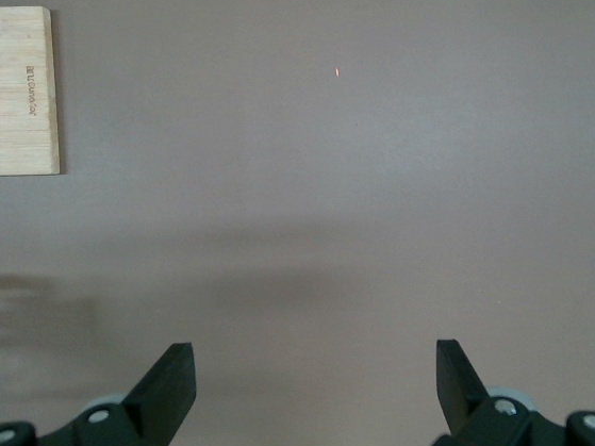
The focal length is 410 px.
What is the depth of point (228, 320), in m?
0.62
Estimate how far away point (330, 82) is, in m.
0.60
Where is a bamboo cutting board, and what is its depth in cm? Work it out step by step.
Location: (29, 146)
Endpoints: (29, 6), (29, 174)
Apparent span = 174 - 6 = 168 px
Actual span ~ 24.0 cm
Depth = focal length * actual span / apparent span = 410 * 24.0 / 168 = 58.6 cm
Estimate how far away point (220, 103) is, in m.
0.60
